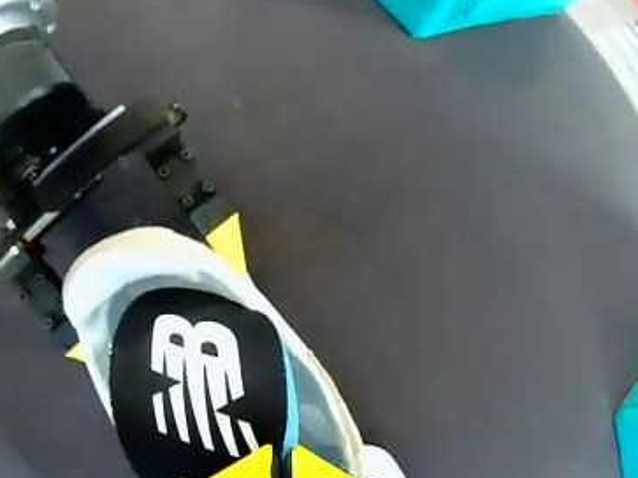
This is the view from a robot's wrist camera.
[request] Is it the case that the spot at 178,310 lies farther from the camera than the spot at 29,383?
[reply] No
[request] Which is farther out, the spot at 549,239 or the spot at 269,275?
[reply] The more distant is the spot at 549,239.
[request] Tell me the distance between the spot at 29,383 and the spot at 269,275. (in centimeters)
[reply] That's roughly 19.3 cm.
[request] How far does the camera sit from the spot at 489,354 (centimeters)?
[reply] Roughly 24.7 cm from the viewpoint.
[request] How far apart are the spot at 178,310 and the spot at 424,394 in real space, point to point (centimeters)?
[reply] Close to 18.7 cm.
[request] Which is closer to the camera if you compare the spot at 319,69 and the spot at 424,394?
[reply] The spot at 424,394 is closest.
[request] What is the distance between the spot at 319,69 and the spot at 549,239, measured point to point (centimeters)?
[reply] 23.3 cm or so.
